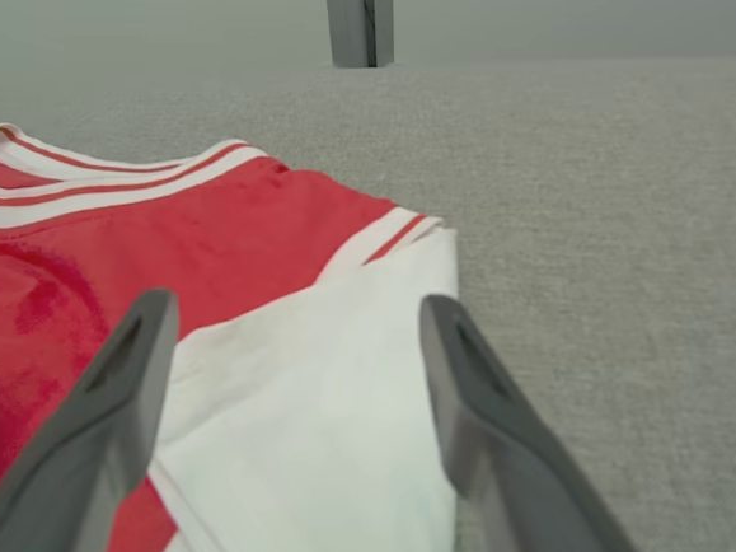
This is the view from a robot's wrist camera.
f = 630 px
Of the spot at pixel (701, 380) and the spot at pixel (214, 62), the more distant from the viewpoint is the spot at pixel (214, 62).
Of the two, the spot at pixel (408, 186) and the spot at pixel (395, 106), the farther is the spot at pixel (395, 106).
Looking at the spot at pixel (637, 275) and the spot at pixel (371, 481), what sits nearer the lens is the spot at pixel (371, 481).
The spot at pixel (388, 43) lies at roughly 24.8 inches from the camera.
